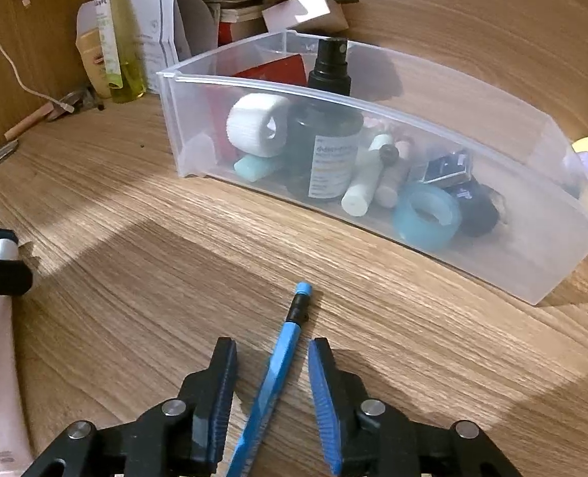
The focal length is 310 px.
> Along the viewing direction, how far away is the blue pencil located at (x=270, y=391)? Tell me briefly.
The blue pencil located at (x=270, y=391) sits about 11.0 cm away.
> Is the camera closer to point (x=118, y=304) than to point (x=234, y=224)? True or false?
True
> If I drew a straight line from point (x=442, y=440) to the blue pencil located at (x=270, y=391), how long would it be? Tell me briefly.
About 6.8 cm apart.
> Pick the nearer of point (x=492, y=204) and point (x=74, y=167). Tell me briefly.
Point (x=492, y=204), I think.
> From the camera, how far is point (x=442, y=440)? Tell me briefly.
About 6.4 cm.
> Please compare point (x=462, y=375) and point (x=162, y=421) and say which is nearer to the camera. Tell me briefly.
Point (x=162, y=421) is in front.
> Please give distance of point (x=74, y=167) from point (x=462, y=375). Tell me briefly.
They're about 31.7 cm apart.
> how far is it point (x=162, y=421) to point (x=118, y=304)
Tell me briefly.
I get 9.3 cm.
